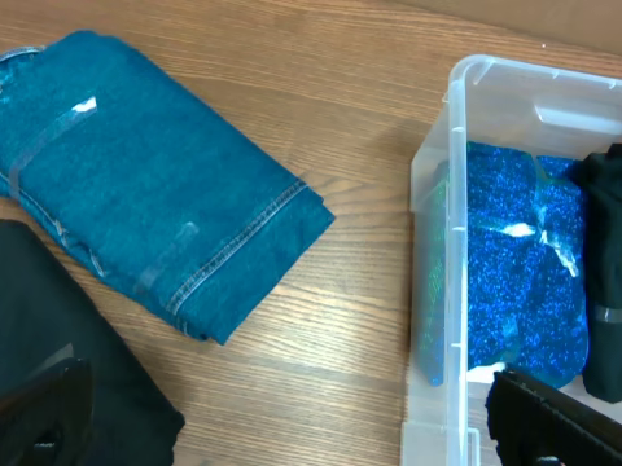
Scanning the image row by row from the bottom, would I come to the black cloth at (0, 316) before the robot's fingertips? No.
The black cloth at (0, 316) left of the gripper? Yes.
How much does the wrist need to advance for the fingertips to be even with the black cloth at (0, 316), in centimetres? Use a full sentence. The gripper's remaining advance to be level with the black cloth at (0, 316) is 19.2 centimetres.
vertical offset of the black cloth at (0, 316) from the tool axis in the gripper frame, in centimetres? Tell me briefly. The gripper should go 12.9 centimetres down.
